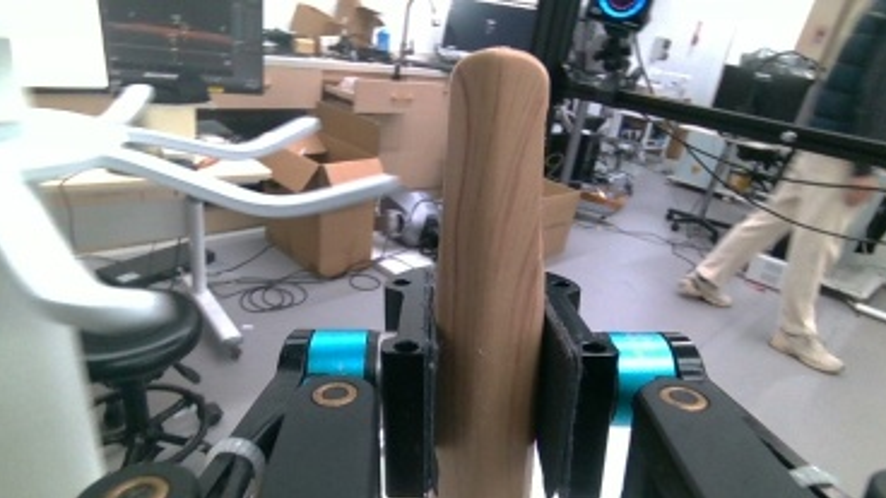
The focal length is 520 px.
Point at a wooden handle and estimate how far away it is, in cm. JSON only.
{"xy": [492, 258], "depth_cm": 8.7}
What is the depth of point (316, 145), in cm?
240.1
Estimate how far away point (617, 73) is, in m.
1.176
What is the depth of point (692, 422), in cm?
6.7
